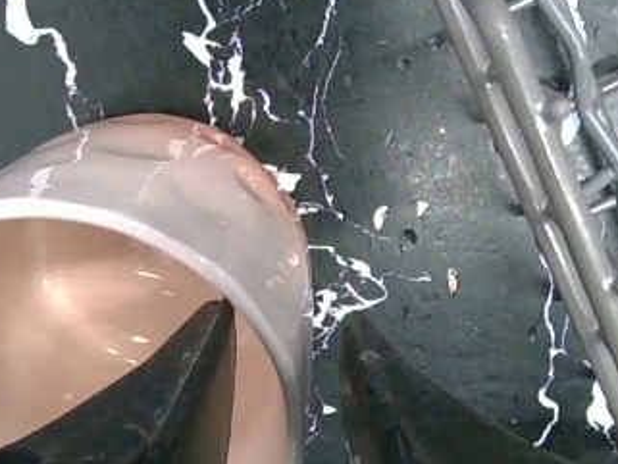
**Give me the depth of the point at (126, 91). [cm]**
20.1

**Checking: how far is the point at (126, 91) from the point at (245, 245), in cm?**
8.2

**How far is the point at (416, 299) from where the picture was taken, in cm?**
22.0

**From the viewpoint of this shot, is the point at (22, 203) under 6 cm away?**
No

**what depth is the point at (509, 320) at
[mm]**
222

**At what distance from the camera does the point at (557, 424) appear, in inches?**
9.2

